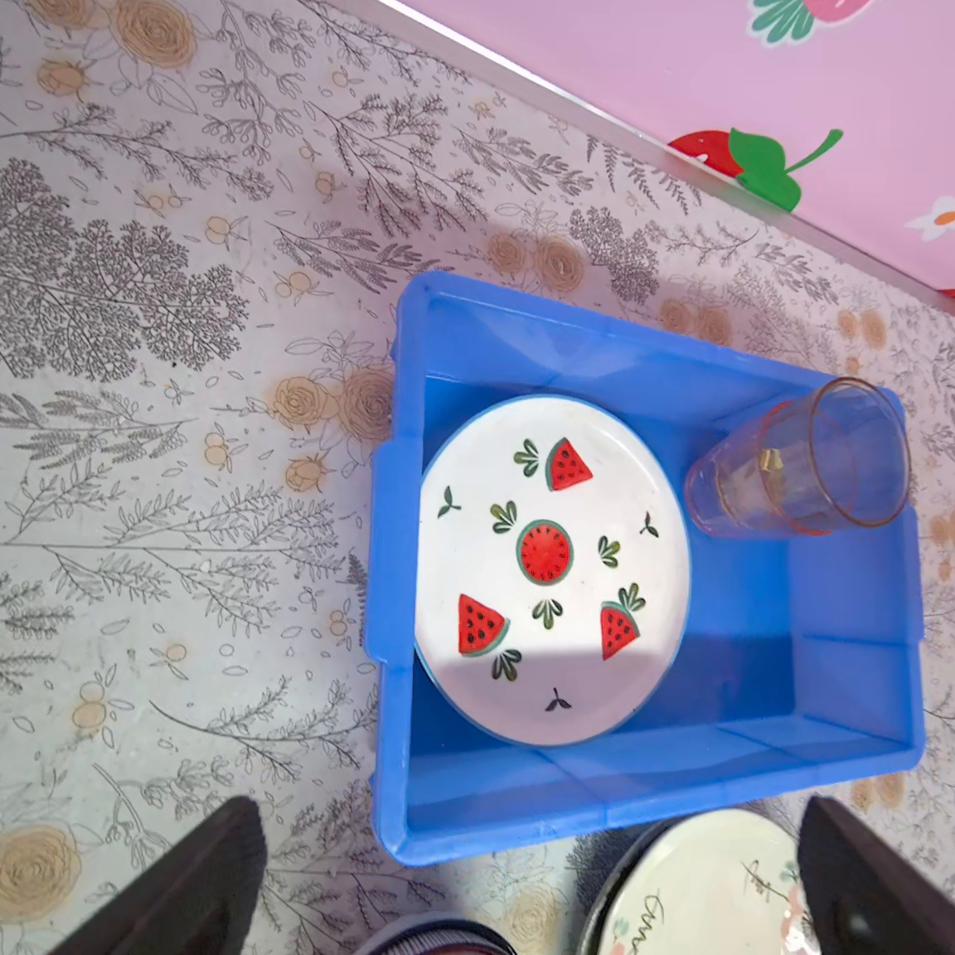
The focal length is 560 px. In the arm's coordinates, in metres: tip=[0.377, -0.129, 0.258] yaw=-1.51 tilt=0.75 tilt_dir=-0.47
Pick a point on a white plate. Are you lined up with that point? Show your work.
White plate: at (527, 677)
Spot straight below the gripper: (341, 676)
Offset right in the image ≈ 0.108 m
Offset up in the image ≈ -0.005 m
Image right, in the arm's axes = (cos(yaw), sin(yaw)) = (cos(-1.51), sin(-1.51)) = (0.061, -0.998)
Image up, in the arm's axes = (-sin(yaw), cos(yaw)) = (0.998, 0.061)
Move = offset right * image right + offset up * image up = 0.108 * (0.061, -0.998) + (-0.005) * (0.998, 0.061) = (0.002, -0.108) m
Target = tip + move = (0.377, -0.129) + (0.002, -0.108) = (0.379, -0.237) m
Distance to move = sqrt(0.002^2 + (-0.108)^2) = 0.108 m
Lined up (within 0.02 m)? 0.108 >= 0.02, so no
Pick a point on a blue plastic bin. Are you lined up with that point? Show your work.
Blue plastic bin: at (787, 701)
Spot straight below the gripper: (341, 676)
Offset right in the image ≈ 0.346 m
Offset up in the image ≈ -0.035 m
Image right, in the arm's axes = (cos(yaw), sin(yaw)) = (cos(-1.51), sin(-1.51)) = (0.061, -0.998)
Image up, in the arm's axes = (-sin(yaw), cos(yaw)) = (0.998, 0.061)
Move = offset right * image right + offset up * image up = 0.346 * (0.061, -0.998) + (-0.035) * (0.998, 0.061) = (-0.014, -0.347) m
Target = tip + move = (0.377, -0.129) + (-0.014, -0.347) = (0.363, -0.476) m
Distance to move = sqrt((-0.014)^2 + (-0.347)^2) = 0.347 m
Lined up (within 0.02 m)? 0.347 >= 0.02, so no
